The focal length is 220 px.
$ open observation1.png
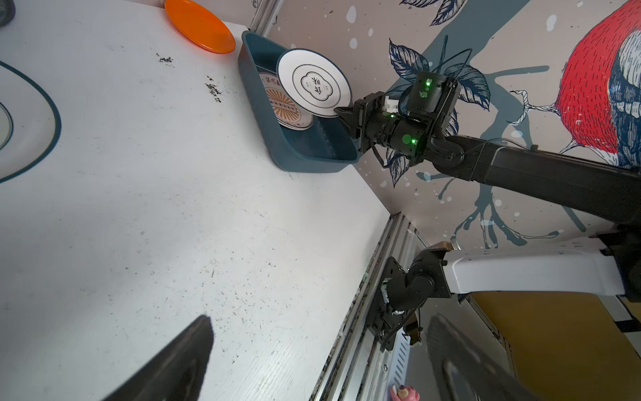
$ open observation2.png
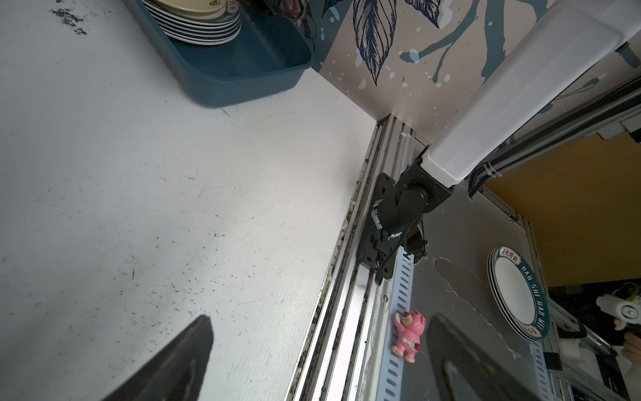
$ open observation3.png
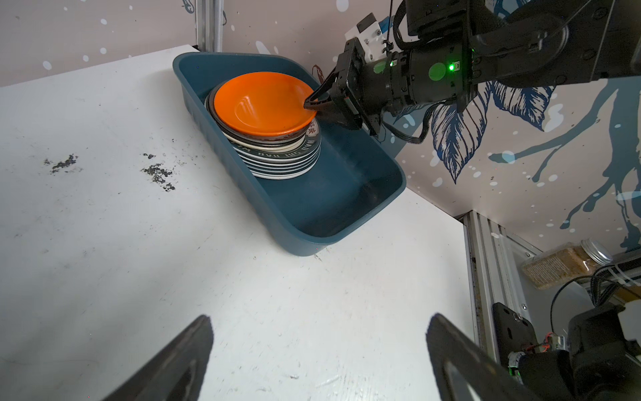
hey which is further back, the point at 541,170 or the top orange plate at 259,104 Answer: The point at 541,170 is further.
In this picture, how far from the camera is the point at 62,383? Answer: Close to 168 mm.
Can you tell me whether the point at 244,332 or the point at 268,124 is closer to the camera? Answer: That would be the point at 244,332.
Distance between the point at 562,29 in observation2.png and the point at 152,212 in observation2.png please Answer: Around 422 mm, point to point.
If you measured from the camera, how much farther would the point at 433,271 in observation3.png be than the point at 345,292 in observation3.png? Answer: Something like 79 mm.
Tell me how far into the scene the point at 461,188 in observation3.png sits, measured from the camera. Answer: Looks like 511 mm.
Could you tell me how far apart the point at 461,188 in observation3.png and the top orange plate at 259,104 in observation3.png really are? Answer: That's roughly 460 mm.
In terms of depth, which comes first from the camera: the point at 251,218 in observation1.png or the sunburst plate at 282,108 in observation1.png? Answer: That's the point at 251,218 in observation1.png.
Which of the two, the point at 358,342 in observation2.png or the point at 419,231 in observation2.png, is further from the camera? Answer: Farther: the point at 419,231 in observation2.png
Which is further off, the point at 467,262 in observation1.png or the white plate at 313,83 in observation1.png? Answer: The white plate at 313,83 in observation1.png is the more distant one.
